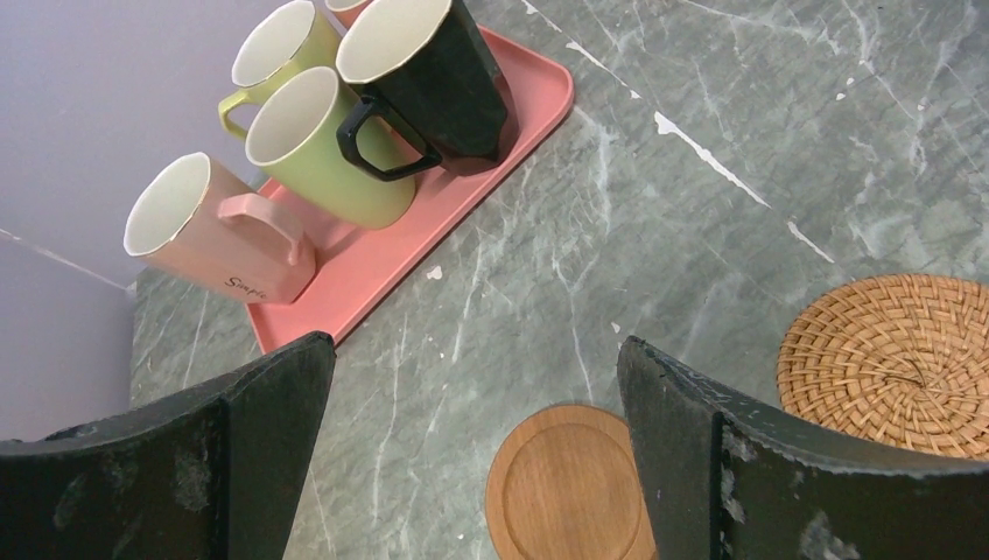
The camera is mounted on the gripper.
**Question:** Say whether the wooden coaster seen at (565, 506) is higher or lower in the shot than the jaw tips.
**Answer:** Lower

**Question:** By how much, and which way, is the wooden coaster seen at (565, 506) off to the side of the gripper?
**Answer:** Right by 0.04 m

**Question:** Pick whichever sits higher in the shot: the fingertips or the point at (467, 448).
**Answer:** The fingertips

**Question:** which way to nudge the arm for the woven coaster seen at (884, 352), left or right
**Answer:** Right

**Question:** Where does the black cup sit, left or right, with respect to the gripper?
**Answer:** Left

